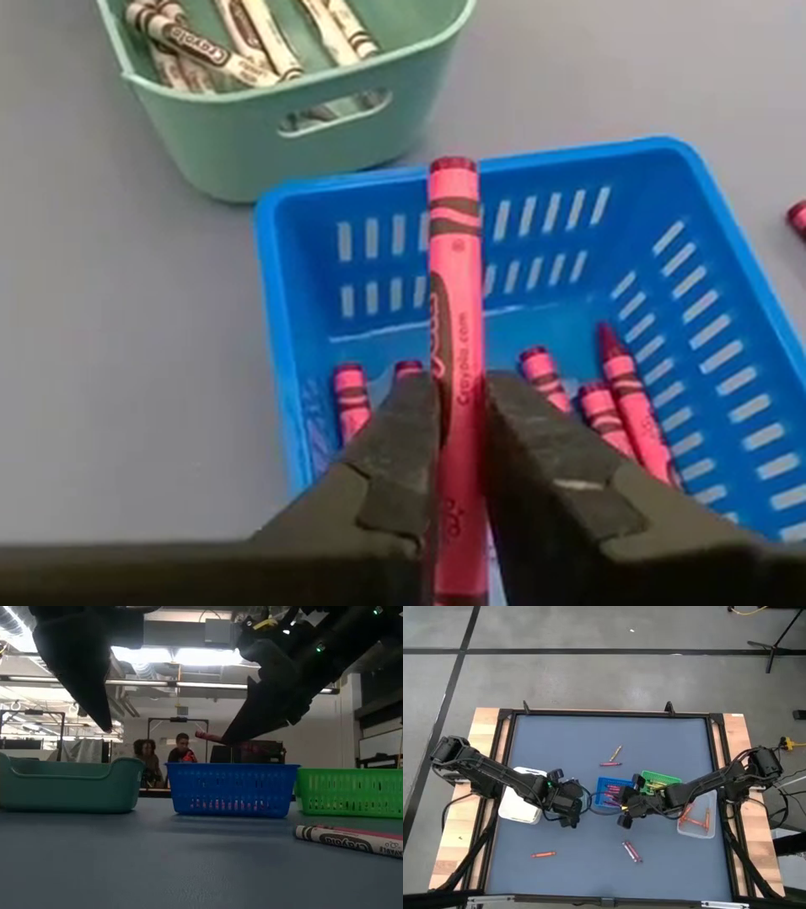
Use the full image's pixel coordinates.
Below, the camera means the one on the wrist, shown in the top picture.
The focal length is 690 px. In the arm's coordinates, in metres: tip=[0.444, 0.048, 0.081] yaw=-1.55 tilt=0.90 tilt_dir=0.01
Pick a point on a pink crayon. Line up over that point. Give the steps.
Pink crayon: pixel (452, 292)
Going straight down, the gripper lands at: (426, 533)
Offset right in the image ≈ -0.002 m
Offset up in the image ≈ 0.013 m
Image right, in the arm's axes = (cos(yaw), sin(yaw)) = (cos(-1.55), sin(-1.55)) = (0.021, -1.000)
Image up, in the arm's axes = (-sin(yaw), cos(yaw)) = (1.000, 0.021)
Move = offset right × image right + offset up × image up = -0.002 × (0.021, -1.000) + 0.013 × (1.000, 0.021) = (0.013, 0.002) m
New position = tip + move = (0.444, 0.048) + (0.013, 0.002) = (0.457, 0.050) m
Length of the move = √(0.013² + 0.002²) = 0.013 m
Lined up before the move (within 0.02 m)? 0.013 < 0.02, so yes
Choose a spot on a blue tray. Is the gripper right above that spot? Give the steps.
Blue tray: pixel (734, 378)
Going straight down, the gripper lands at: (426, 533)
Offset right in the image ≈ 0.073 m
Offset up in the image ≈ 0.028 m
Image right, in the arm's axes = (cos(yaw), sin(yaw)) = (cos(-1.55), sin(-1.55)) = (0.021, -1.000)
Image up, in the arm's axes = (-sin(yaw), cos(yaw)) = (1.000, 0.021)
Move = offset right × image right + offset up × image up = 0.073 × (0.021, -1.000) + 0.028 × (1.000, 0.021) = (0.030, -0.072) m
New position = tip + move = (0.444, 0.048) + (0.030, -0.072) = (0.474, -0.024) m
Length of the move = √(0.030² + (-0.072)²) = 0.078 m
Lined up (within 0.02 m)? 0.078 ≥ 0.02, so no
